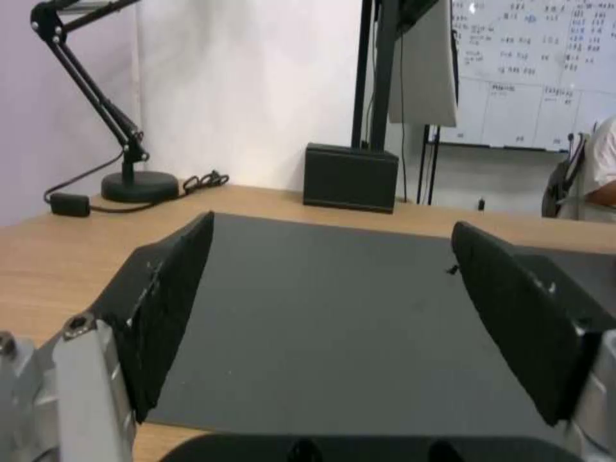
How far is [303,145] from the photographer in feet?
2.564

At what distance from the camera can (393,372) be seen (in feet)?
0.842

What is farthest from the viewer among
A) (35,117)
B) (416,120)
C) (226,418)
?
(416,120)

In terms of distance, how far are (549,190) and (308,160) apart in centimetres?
226.3

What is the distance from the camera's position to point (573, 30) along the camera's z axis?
2457 millimetres

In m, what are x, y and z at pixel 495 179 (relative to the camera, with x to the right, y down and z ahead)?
(1.765, -0.375, 2.900)

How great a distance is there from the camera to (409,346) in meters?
0.285

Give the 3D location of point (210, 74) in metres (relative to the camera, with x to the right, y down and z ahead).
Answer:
(-0.240, -0.293, 0.764)

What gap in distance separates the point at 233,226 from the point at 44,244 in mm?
248

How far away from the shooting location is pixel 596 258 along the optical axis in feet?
1.729

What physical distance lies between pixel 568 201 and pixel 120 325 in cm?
256.1

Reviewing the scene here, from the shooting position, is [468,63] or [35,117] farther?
[468,63]

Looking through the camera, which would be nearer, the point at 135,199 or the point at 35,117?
the point at 135,199

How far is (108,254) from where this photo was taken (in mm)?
391

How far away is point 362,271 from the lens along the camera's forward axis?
1.367 ft

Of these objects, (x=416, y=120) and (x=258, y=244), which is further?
(x=416, y=120)

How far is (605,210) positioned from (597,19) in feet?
4.808

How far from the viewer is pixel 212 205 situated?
24.54 inches

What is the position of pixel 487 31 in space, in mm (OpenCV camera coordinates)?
(1444, -1214, 2476)

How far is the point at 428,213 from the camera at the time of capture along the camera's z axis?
0.720 metres

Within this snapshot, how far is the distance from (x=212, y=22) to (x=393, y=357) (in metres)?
0.722

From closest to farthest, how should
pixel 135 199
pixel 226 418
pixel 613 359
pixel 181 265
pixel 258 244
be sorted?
1. pixel 613 359
2. pixel 181 265
3. pixel 226 418
4. pixel 258 244
5. pixel 135 199

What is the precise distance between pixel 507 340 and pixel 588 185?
2319 millimetres
